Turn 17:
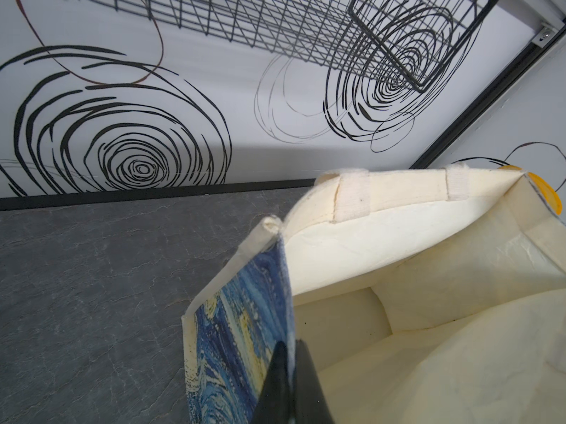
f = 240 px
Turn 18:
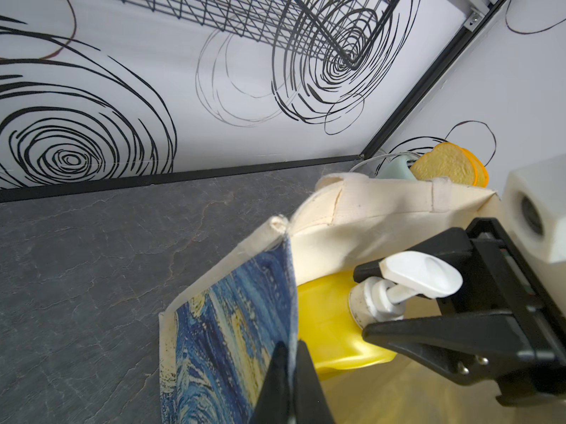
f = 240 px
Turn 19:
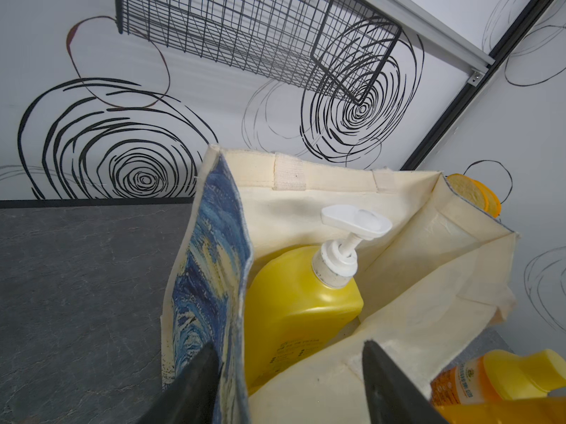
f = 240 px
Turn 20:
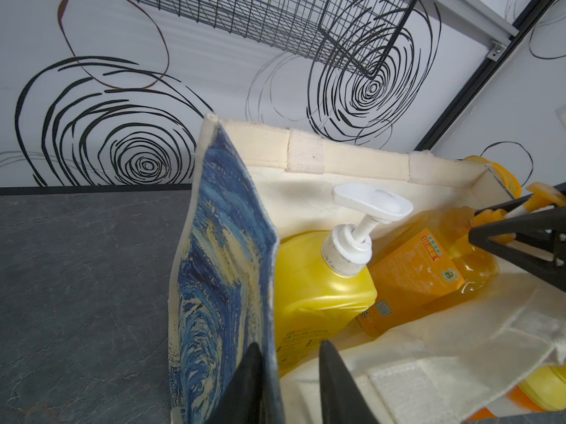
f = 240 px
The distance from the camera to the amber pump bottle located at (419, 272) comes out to 0.267 m.
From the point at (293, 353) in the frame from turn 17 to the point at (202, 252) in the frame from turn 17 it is 0.330 m.
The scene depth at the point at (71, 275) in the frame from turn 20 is 0.326 m.
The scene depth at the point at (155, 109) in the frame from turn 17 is 0.351 m.
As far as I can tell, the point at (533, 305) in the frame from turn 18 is 0.127 m from the camera.
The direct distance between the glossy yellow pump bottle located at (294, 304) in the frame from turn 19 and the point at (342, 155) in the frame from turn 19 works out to 0.534 m.
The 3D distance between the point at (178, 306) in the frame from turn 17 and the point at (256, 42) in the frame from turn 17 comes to 0.356 m.
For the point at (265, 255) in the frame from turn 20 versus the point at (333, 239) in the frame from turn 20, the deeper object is the point at (333, 239) in the frame from turn 20.
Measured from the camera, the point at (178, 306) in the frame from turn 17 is 0.331 m away.
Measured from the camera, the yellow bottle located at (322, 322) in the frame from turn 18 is 0.169 m away.
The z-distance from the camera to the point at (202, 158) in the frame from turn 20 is 0.145 m.
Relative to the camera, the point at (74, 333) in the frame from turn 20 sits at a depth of 0.289 m.
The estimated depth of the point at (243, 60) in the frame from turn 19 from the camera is 0.401 m.
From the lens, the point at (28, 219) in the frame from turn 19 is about 0.373 m away.
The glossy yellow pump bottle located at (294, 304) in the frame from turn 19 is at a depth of 0.197 m.
